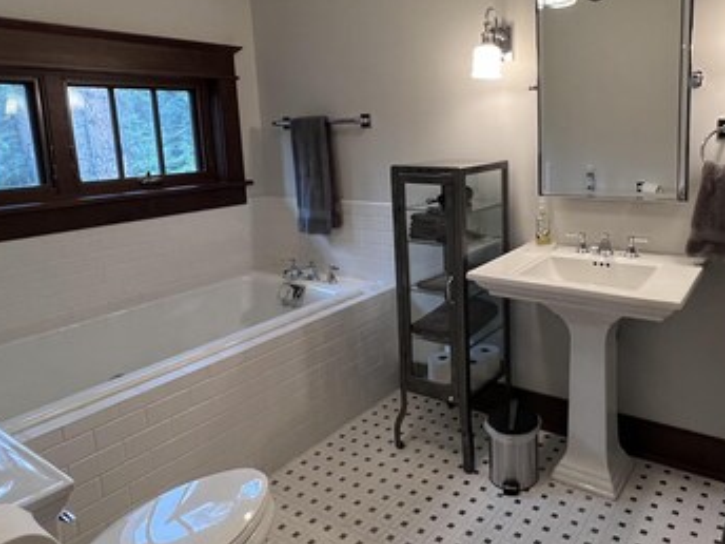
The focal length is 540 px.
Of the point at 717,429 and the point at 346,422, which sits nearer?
the point at 717,429

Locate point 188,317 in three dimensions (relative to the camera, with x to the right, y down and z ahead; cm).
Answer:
(-89, 22, 326)

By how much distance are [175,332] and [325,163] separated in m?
1.20

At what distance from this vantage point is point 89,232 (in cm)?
293

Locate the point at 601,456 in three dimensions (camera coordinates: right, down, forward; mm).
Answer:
(971, 737, 2101)

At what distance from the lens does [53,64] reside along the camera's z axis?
2.66 metres

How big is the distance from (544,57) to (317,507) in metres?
2.04

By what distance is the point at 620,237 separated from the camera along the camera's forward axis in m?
2.10

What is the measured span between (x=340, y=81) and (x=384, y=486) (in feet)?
6.61

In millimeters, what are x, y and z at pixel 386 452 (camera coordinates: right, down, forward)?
(146, 804, 2595)

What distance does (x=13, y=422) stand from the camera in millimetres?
2044

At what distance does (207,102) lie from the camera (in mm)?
3323

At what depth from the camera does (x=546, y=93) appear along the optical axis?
212cm

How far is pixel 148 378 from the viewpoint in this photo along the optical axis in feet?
7.41

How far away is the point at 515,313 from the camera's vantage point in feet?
8.41

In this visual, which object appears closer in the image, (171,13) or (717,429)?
(717,429)

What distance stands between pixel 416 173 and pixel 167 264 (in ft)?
5.29

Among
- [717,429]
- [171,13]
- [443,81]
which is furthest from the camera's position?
[171,13]

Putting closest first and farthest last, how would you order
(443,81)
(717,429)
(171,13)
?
(717,429), (443,81), (171,13)

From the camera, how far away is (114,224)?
2.99 m

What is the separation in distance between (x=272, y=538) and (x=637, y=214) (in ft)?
6.10

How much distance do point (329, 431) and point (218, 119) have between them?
1.87 m

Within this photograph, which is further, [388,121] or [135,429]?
[388,121]
